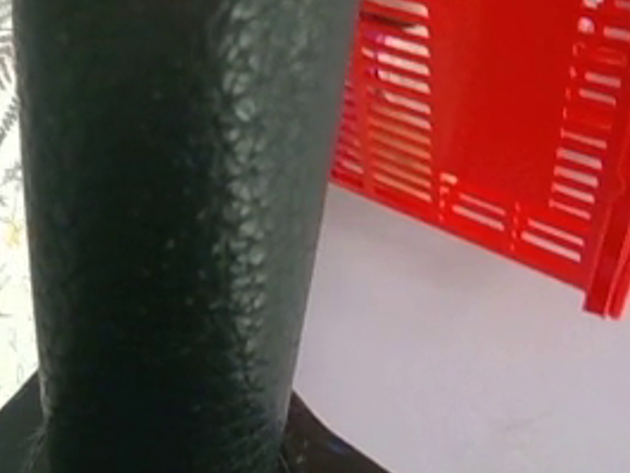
### Between the surface at (x=160, y=108) and the surface at (x=338, y=312), which is nearer the lens? Answer in a sentence.
In the depth comparison of the surface at (x=338, y=312) and the surface at (x=160, y=108), the closer one is the surface at (x=160, y=108).

### What's the distance from my viewpoint to the surface at (x=219, y=267), in inches? Answer in a sentence.
Measured from the camera, the surface at (x=219, y=267) is 2.8 inches away.

### If I'm looking through this camera, how far away is the surface at (x=414, y=229), in inches? Answer in a sentence.
From the look of it, the surface at (x=414, y=229) is 31.7 inches from the camera.

### Estimate how far from the lens the surface at (x=208, y=390) is. Give it in inches. Answer in a sentence.
From the look of it, the surface at (x=208, y=390) is 3.1 inches from the camera.

### Please identify which of the surface at (x=331, y=357) and the surface at (x=139, y=48) is nearest the camera. Answer in a sentence.
Of the surface at (x=331, y=357) and the surface at (x=139, y=48), the lower depth value goes to the surface at (x=139, y=48).

